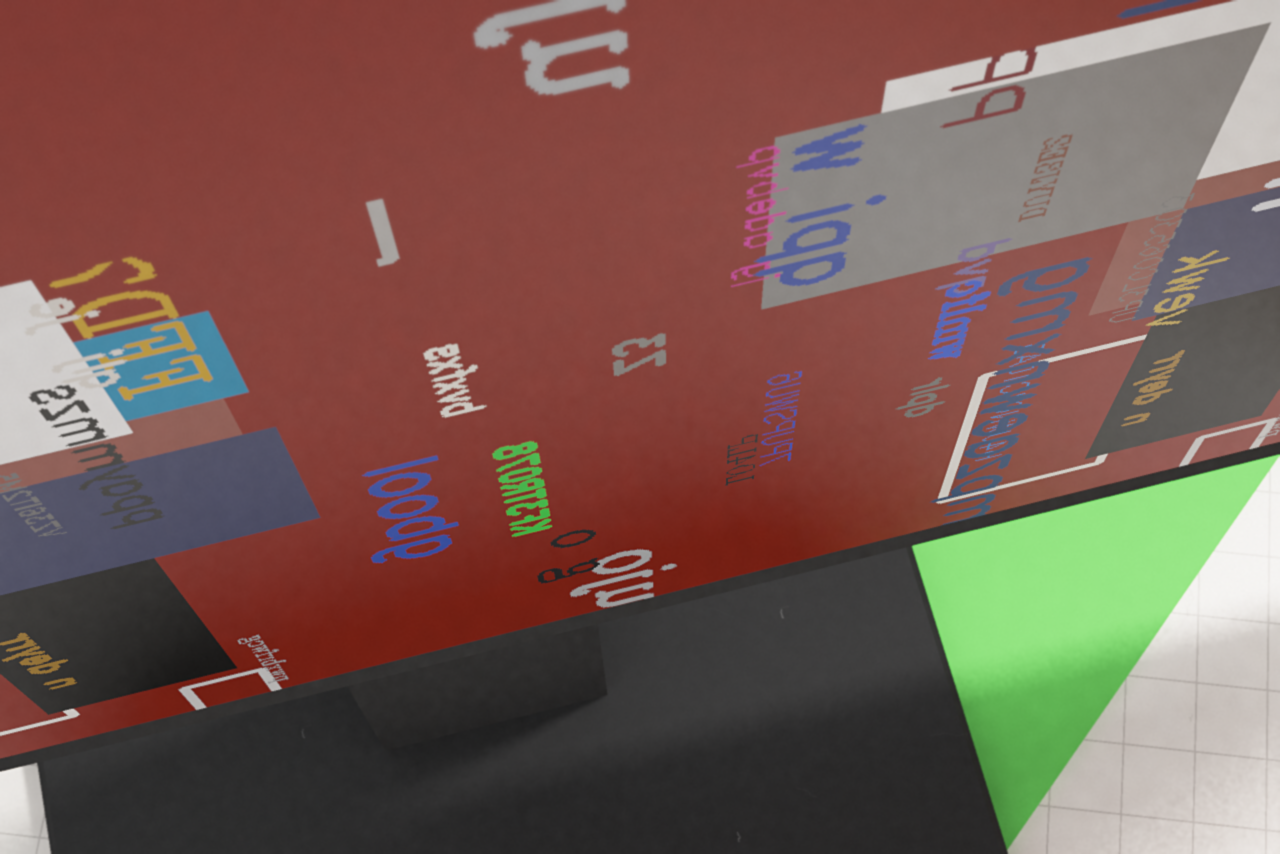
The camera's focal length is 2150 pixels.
Report the depth difference of pixel column 410, row 640 with respect to pixel column 556, row 353. I need it in inches.

4.2

Report the depth difference of pixel column 766, row 835 with respect to pixel column 258, row 331. I need it in inches.

9.4

Report the depth value at pixel column 796, row 703. I need it in inches.

20.5

What depth would a depth sensor at the camera report for pixel column 788, row 734? I need it in inches.

20.4

Please report the distance between the lens and pixel column 838, row 613. I need it in inches.

20.8

